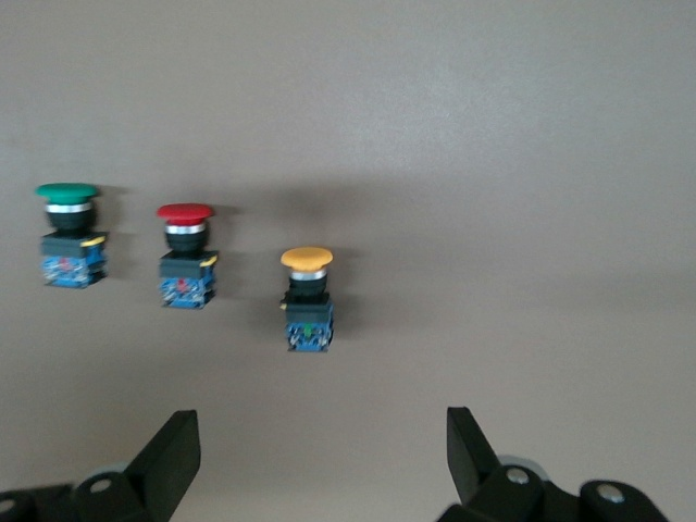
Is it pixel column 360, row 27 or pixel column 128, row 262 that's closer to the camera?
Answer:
pixel column 360, row 27
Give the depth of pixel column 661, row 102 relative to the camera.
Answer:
0.306 m
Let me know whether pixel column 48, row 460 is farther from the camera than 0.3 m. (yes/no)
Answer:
yes
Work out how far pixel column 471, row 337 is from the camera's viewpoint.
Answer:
0.357 m
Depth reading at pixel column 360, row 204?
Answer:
0.334 m
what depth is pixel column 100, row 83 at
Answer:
0.316 m
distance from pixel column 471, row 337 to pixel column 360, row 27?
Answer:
0.258 m
